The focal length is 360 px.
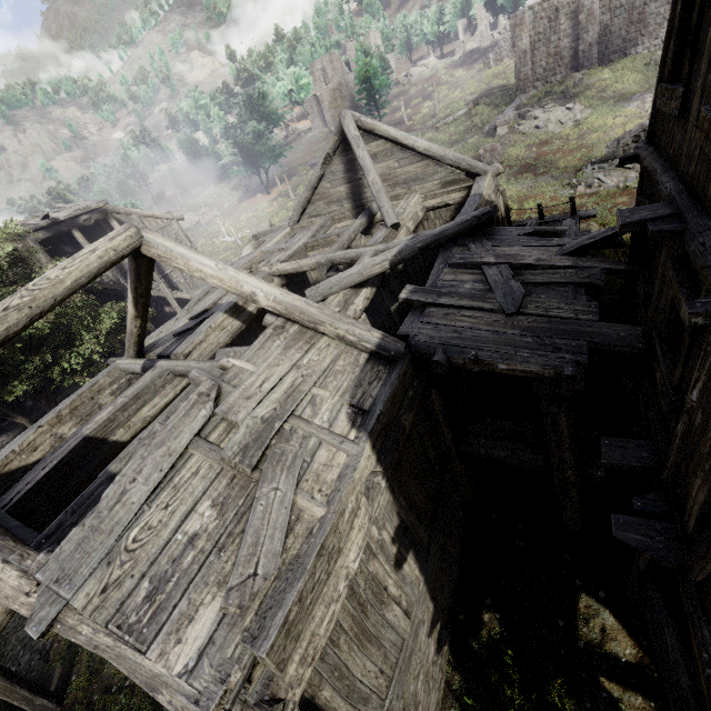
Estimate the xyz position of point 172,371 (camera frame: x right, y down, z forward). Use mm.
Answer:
(-4627, 408, 9000)

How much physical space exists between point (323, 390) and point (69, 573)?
3398 mm

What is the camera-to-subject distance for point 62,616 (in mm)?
3383

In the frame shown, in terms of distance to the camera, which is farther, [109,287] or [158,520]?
[109,287]

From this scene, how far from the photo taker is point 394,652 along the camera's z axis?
5191 mm

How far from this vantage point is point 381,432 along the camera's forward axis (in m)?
5.14

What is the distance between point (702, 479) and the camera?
3199 mm

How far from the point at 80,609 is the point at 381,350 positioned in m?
4.62

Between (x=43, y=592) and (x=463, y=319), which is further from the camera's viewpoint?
(x=463, y=319)

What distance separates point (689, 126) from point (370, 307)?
46.7ft

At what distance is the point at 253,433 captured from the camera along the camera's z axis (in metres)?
4.52

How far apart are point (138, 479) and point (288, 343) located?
9.19 feet

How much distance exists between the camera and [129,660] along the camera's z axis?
3262mm

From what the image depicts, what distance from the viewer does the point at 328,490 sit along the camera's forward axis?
443cm

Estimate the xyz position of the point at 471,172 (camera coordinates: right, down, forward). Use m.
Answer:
(3.88, -6.10, 11.88)

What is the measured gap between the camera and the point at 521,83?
33.1 meters

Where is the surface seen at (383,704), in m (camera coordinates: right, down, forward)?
(0.39, 4.80, 4.88)

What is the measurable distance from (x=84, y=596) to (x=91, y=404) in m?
7.91

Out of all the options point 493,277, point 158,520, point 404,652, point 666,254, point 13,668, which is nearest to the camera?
point 158,520

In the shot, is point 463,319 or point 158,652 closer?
point 158,652

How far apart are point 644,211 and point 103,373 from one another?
12.3m

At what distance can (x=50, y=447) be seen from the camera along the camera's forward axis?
897 cm

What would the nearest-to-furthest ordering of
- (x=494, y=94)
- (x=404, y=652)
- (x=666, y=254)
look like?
(x=666, y=254)
(x=404, y=652)
(x=494, y=94)
